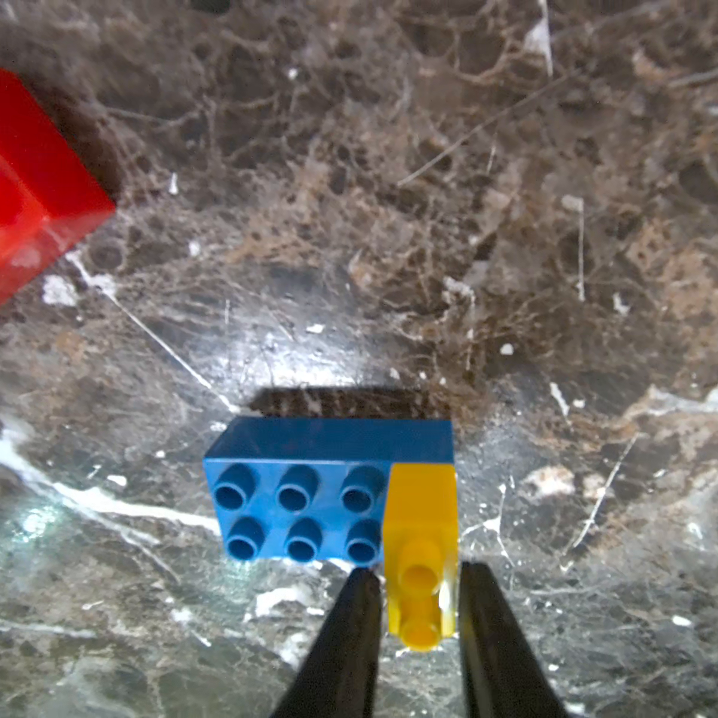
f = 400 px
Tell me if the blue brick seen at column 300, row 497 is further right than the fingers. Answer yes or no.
no
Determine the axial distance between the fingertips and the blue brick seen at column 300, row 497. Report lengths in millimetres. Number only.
15
